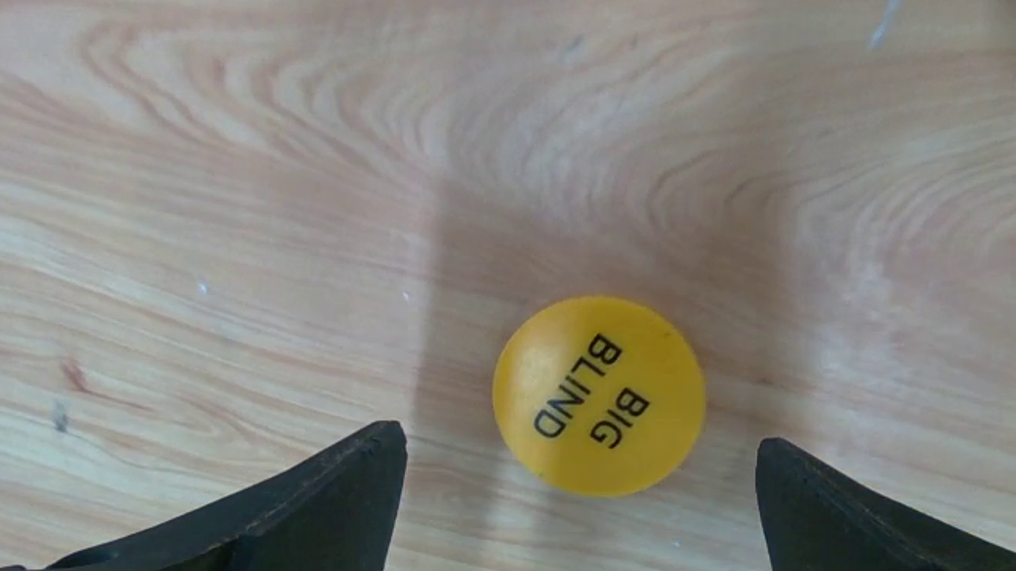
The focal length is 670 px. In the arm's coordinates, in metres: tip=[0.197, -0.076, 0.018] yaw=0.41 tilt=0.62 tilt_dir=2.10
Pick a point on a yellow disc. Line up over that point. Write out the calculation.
Yellow disc: pixel (599, 390)
Spot straight below the gripper: (581, 437)
Gap right in the image ≈ 0.005 m
Gap up in the image ≈ 0.012 m
Image right, in the arm's axes = (cos(yaw), sin(yaw)) = (cos(0.41), sin(0.41)) = (0.917, 0.399)
Image up, in the arm's axes = (-sin(yaw), cos(yaw)) = (-0.399, 0.917)
Move = gap right × image right + gap up × image up = 0.005 × (0.917, 0.399) + 0.012 × (-0.399, 0.917) = (0.000, 0.013) m
Target = tip + move = (0.197, -0.076) + (0.000, 0.013) = (0.197, -0.063) m
Length of the move = √(0.000² + 0.013²) = 0.013 m
Lined up to begin with (within 0.02 m)? 0.013 < 0.02, so yes
